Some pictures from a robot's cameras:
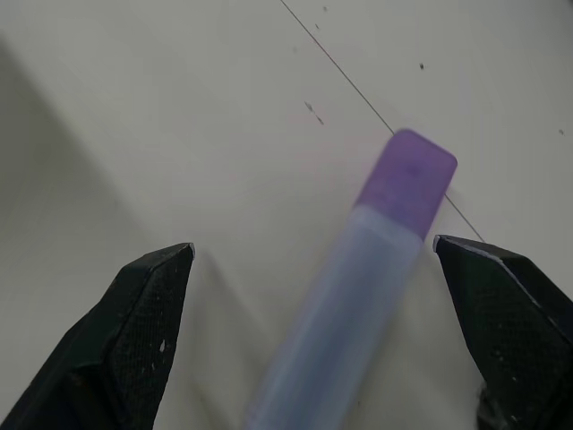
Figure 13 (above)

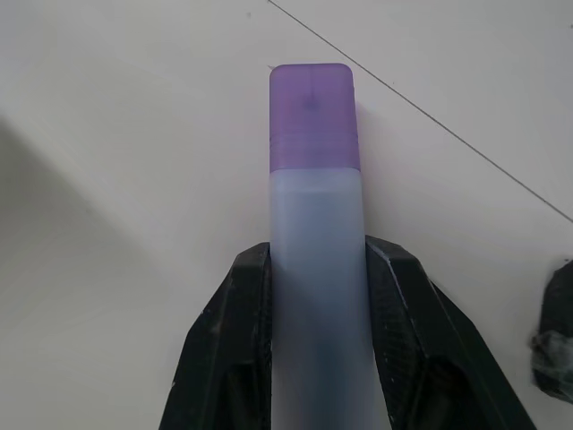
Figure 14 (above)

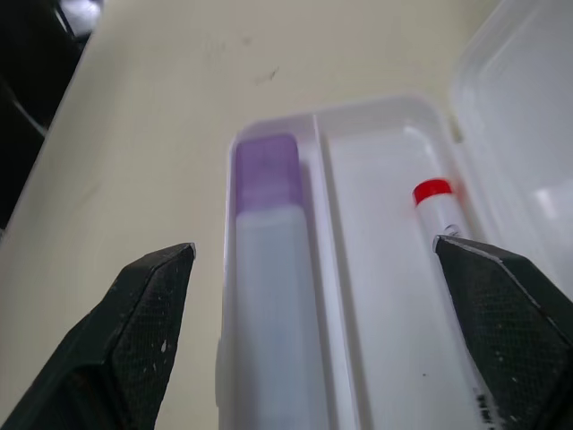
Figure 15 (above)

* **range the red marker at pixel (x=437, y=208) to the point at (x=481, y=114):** 5 centimetres
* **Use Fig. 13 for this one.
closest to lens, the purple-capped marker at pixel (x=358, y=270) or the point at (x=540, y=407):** the point at (x=540, y=407)
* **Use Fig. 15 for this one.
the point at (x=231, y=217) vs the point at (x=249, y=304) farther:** the point at (x=231, y=217)
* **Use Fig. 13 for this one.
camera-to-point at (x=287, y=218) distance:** 12 centimetres
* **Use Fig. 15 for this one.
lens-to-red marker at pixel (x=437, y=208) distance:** 14 centimetres
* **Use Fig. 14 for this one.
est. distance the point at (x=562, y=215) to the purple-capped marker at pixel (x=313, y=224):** 9 centimetres
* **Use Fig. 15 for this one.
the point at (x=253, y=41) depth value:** 26 centimetres
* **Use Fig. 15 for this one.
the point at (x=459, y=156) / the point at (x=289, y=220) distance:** 8 centimetres
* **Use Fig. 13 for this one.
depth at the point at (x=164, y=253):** 9 centimetres
